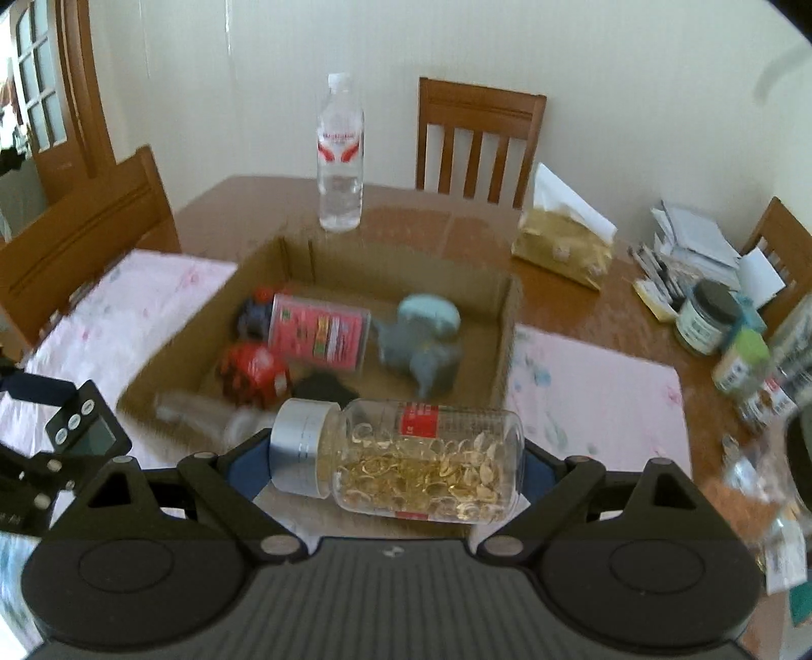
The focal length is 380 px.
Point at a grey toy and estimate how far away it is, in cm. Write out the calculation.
Position in the image: (410, 347)
Edges: (390, 323), (453, 385)
Apparent size = √((453 - 390)² + (385 - 323)²) = 88 px
True size ≈ 7.1 cm
Distance = focal length · true size / apparent size = 380 · 7.1 / 88 = 30.7 cm
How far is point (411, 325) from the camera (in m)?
0.307
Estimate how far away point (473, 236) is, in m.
0.514
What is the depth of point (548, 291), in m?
0.435
